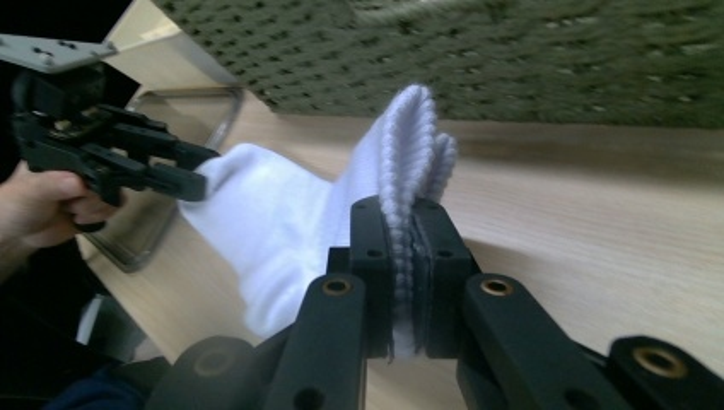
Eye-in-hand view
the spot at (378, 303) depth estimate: 74 millimetres
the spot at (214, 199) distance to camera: 272 millimetres
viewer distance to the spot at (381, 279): 73 millimetres
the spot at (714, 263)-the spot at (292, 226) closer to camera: the spot at (714, 263)
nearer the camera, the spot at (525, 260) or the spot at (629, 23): the spot at (629, 23)
